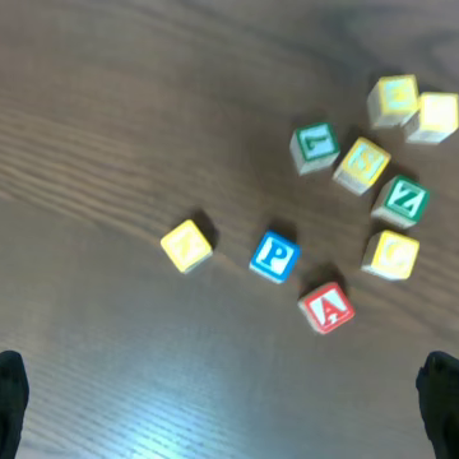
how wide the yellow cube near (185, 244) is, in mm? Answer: 31mm
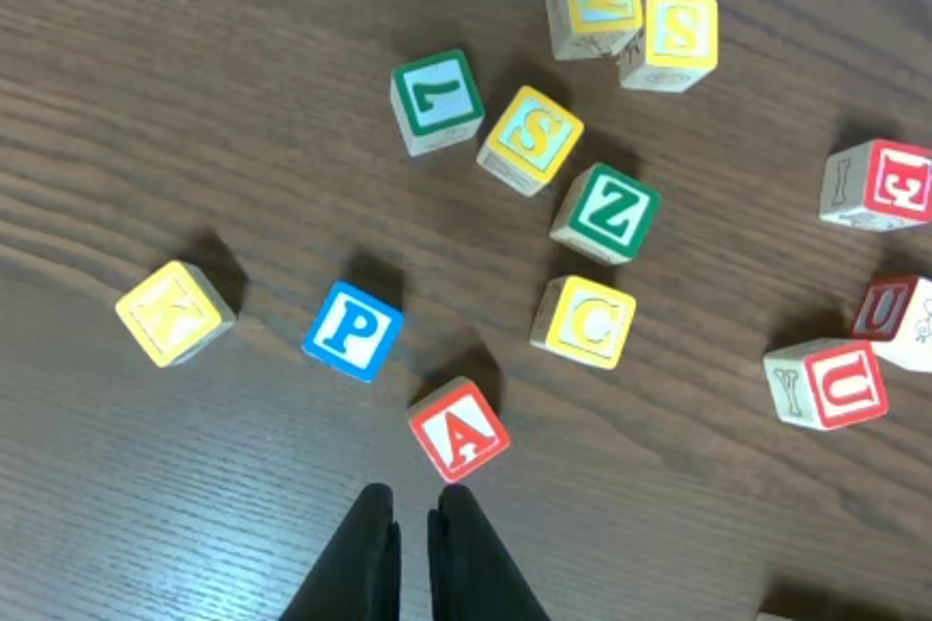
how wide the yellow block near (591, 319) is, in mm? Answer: 29mm
